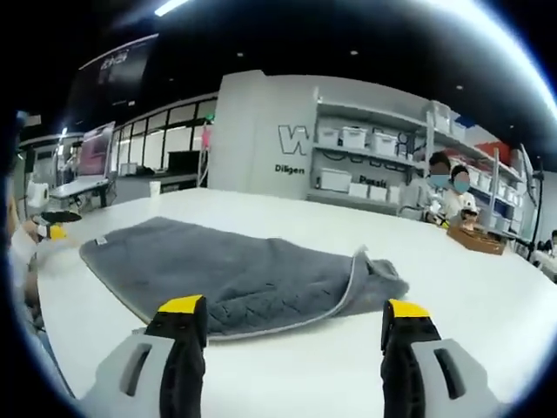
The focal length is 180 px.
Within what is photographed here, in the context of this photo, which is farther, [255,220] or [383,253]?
[255,220]

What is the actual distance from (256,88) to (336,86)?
4.209 ft

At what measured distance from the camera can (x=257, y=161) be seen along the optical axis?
2813mm

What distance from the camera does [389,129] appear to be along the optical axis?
2.290 m

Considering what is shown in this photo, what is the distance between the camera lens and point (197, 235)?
0.429 m

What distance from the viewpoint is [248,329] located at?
0.598ft

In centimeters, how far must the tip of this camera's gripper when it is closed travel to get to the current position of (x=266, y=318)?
10.8

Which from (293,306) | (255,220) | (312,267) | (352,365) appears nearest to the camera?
(352,365)

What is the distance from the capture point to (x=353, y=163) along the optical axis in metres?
2.541

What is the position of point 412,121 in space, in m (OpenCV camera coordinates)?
(1.541, -1.193, 1.678)

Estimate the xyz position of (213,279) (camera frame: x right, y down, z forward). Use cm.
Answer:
(-12.2, 10.2, 27.0)

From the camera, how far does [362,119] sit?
225.9 centimetres

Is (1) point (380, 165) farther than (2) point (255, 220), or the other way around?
(1) point (380, 165)

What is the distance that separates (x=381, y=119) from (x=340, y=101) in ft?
2.419

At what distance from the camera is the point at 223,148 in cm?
272.7

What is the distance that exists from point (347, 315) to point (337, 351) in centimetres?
6.6

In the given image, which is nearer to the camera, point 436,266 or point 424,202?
point 436,266

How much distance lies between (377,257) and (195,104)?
180.44 inches

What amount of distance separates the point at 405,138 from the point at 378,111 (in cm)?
89.0

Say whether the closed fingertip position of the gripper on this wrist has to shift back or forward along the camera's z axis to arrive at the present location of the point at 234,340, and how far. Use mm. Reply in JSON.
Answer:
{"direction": "forward", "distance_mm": 41}

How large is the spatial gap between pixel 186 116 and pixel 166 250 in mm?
4409

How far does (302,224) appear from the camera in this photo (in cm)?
64.7

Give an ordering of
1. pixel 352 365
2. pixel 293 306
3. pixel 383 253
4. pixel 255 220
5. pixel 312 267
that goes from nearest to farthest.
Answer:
1. pixel 352 365
2. pixel 293 306
3. pixel 312 267
4. pixel 383 253
5. pixel 255 220

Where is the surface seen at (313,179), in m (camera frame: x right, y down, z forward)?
(0.369, -0.559, 2.693)

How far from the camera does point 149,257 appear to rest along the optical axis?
0.939ft

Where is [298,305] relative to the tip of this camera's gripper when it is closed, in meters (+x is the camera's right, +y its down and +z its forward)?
(0.002, 0.062, 0.099)

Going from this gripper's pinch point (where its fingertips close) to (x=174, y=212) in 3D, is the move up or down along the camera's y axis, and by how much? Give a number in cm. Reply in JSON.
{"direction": "up", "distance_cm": 7.6}
